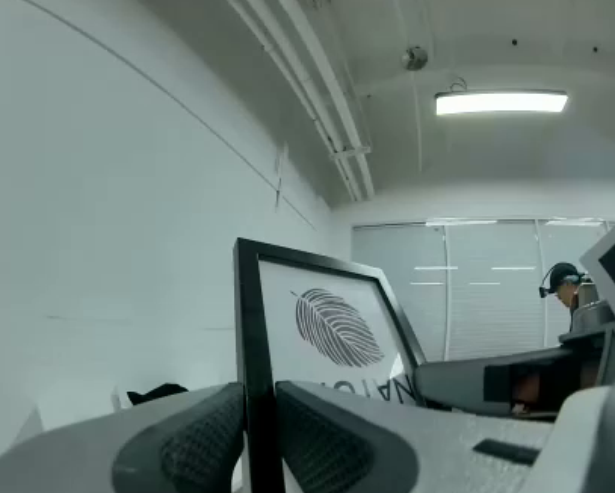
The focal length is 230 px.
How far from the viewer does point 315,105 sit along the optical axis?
64.88 inches

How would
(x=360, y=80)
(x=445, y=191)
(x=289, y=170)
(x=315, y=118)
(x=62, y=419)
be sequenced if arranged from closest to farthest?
(x=62, y=419) < (x=315, y=118) < (x=289, y=170) < (x=360, y=80) < (x=445, y=191)

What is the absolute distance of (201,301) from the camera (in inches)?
41.07

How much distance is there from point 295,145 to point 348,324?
233.5 cm

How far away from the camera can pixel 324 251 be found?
2736 mm

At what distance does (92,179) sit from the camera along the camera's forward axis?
59.2 centimetres

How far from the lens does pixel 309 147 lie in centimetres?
256.0

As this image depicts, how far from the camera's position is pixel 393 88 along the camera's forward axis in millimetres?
2345

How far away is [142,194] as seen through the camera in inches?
31.09

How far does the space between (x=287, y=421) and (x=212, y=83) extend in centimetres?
166.3

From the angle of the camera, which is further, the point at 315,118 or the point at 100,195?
the point at 315,118

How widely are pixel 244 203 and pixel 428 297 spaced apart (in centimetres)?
213.1

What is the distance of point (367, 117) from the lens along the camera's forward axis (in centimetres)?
282.2

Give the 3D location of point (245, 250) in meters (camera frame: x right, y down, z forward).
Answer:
(-0.043, 0.002, 0.155)

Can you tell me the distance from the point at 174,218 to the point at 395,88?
269.0cm

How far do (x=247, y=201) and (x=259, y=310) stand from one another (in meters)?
1.408

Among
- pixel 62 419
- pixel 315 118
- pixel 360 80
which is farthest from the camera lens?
pixel 360 80

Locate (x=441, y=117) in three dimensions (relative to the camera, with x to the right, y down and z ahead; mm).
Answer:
(1694, -1576, 2574)

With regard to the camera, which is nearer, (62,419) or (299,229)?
(62,419)

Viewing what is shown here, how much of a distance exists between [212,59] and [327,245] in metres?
2.195

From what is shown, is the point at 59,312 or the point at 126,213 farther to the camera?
the point at 126,213

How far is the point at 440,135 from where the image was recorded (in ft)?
9.153

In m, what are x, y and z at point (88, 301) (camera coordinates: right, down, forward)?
(-0.757, 0.182, 0.552)
